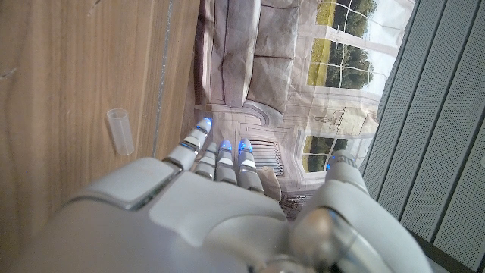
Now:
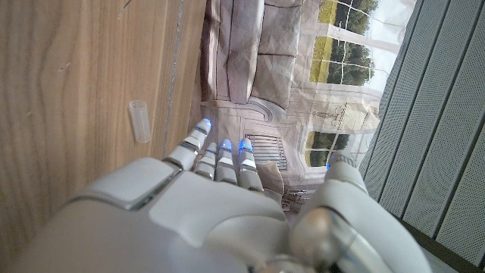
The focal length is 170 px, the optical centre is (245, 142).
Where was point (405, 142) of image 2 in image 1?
[402, 144]
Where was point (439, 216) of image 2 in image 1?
[437, 220]
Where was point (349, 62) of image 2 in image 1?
[348, 65]
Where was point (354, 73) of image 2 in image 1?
[352, 77]
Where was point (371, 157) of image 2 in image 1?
[368, 161]
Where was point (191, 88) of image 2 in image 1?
[184, 91]
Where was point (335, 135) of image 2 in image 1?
[333, 139]
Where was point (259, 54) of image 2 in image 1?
[255, 56]
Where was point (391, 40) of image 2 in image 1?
[390, 43]
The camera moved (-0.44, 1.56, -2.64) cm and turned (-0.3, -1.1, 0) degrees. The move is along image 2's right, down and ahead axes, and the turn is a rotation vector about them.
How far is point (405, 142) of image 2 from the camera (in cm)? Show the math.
Same point in image 1: (402, 144)
Lens distortion: small
With the camera's turn undone = (402, 144) rotated by (0.3, 1.1, 0) degrees = (408, 143)
Shift in x = 408 - 405 = 3 px, too small to triangulate
Depth by eye ~ 130.1 cm
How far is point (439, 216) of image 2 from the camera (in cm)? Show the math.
Same point in image 1: (437, 220)
Lens distortion: small, but non-square pixels can throw off triangulation
Depth by eye ~ 105.4 cm
